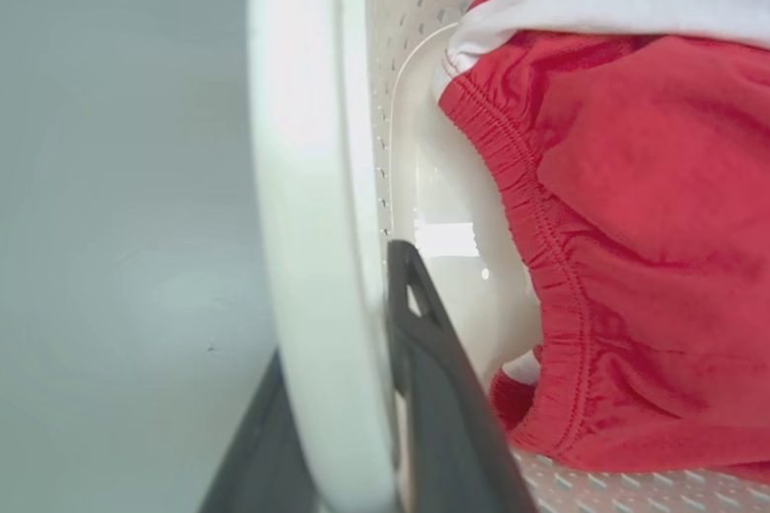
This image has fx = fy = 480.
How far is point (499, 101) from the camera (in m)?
0.17
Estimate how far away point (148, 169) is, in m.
0.21
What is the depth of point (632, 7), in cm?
15.0
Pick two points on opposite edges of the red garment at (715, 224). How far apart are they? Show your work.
True span: about 13.5 cm
Edge pixels: (715, 42), (715, 467)
Span in the image = 467 - 42 = 425 px
